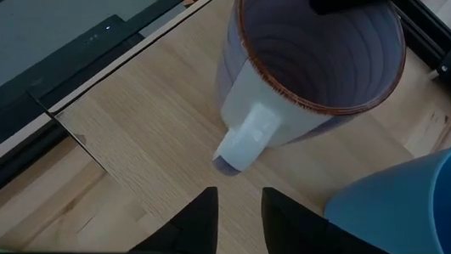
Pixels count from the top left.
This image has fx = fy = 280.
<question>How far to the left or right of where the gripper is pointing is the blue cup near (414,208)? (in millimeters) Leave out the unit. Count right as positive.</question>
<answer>+77</answer>
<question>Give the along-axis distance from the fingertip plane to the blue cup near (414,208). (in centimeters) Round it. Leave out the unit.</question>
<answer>1</answer>
